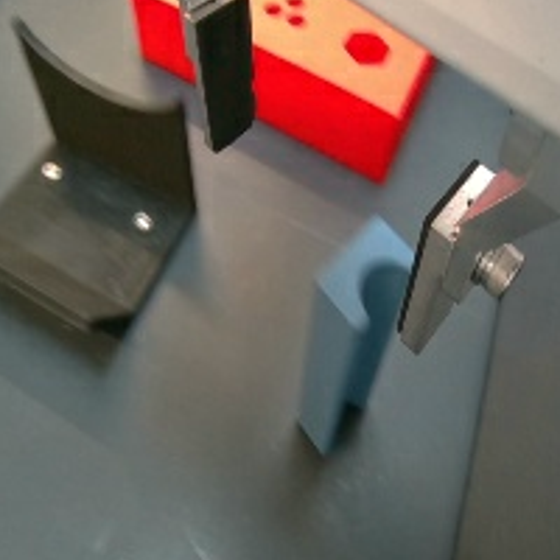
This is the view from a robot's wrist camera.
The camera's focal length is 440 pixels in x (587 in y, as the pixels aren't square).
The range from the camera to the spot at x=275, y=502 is 0.226m.
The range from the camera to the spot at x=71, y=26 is 0.405m.
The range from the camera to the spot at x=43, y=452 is 0.233m.
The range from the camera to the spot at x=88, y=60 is 0.384m.
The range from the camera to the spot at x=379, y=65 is 0.344m.
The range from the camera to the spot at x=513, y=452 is 0.217m.
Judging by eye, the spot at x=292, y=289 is 0.286m from the camera.
